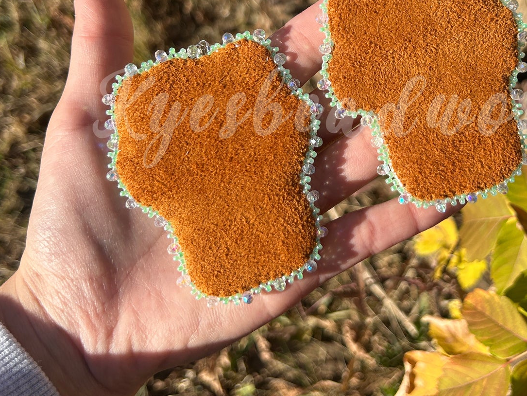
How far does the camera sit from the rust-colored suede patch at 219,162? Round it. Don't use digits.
twenty-three centimetres
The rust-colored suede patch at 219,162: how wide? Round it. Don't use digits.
six centimetres
